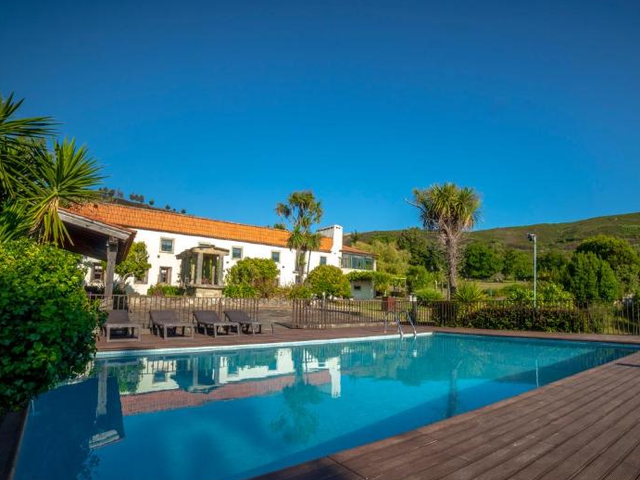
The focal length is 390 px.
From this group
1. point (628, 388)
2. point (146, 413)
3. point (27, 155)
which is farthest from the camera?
point (27, 155)

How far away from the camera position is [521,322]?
12769mm

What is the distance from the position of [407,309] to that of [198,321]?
8.19 m

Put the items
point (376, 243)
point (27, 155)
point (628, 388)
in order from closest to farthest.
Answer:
point (628, 388)
point (27, 155)
point (376, 243)

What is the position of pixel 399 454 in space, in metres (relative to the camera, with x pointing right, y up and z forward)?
(0.59, -1.57, 2.69)

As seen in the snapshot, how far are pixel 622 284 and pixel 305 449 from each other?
120 feet

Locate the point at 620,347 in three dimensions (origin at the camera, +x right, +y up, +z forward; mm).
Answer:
(8460, -3042, 9545)

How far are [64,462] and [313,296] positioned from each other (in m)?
24.4

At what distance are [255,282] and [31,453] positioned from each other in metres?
23.0

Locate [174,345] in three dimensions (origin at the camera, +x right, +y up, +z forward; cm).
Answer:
(-344, -261, 1002)

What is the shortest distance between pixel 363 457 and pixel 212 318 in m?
10.8

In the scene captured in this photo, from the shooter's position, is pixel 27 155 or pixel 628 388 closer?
pixel 628 388

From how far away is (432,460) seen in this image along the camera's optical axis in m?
2.56

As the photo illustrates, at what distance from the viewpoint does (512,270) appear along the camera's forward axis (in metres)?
54.5

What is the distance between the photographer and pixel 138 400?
254 inches

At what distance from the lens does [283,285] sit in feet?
109

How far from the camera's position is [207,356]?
32.0ft

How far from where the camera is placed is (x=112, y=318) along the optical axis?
11647 millimetres

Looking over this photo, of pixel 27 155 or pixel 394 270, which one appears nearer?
pixel 27 155

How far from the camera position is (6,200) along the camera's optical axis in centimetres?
676

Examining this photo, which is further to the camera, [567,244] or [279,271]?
[567,244]

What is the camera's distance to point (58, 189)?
7251mm

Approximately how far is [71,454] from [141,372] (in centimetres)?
389
